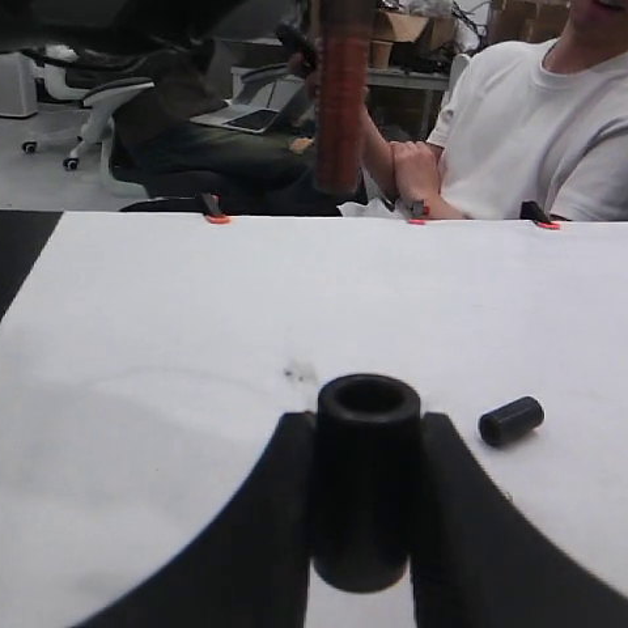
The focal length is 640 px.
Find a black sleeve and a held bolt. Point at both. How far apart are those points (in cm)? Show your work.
Black sleeve: pixel (366, 475), depth ~ 10.4 cm
Held bolt: pixel (342, 92), depth ~ 10.4 cm
Gap across the image ~ 6.3 cm
Depth gap = 10.4 - 10.4 = 0.0 cm
Distance = sqrt(gap across the image**2 + depth gap**2) = sqrt(6.3**2 + 0.0**2) = 6.3 cm
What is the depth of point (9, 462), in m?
0.289
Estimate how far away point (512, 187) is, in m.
0.853
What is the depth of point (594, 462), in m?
0.325
